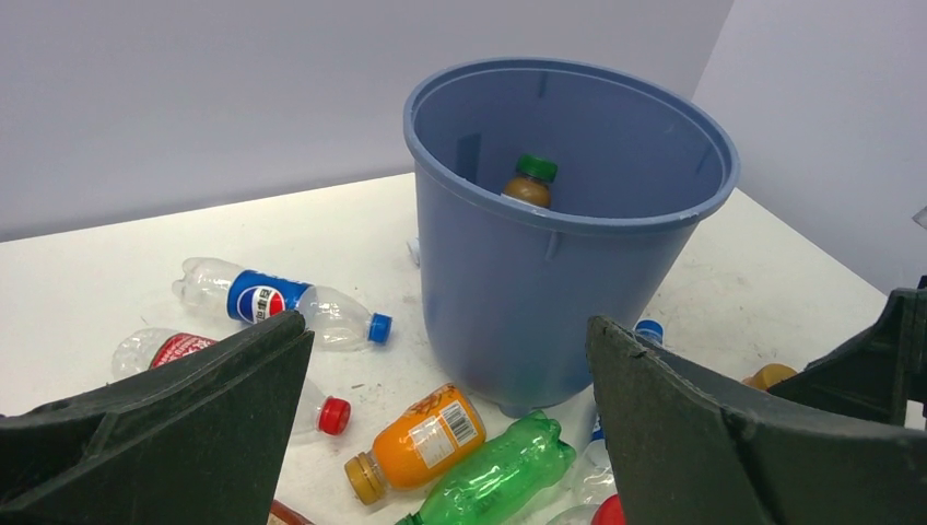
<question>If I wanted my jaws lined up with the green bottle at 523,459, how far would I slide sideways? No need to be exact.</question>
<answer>right 6 centimeters</answer>
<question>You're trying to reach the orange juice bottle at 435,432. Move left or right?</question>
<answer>left</answer>
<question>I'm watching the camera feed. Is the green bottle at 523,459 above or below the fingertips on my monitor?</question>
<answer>below</answer>
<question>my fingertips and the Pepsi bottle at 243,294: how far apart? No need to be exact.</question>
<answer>~41 centimeters</answer>
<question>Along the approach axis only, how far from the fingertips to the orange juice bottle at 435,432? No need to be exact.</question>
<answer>~6 centimeters</answer>
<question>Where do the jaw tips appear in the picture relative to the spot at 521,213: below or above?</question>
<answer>below</answer>
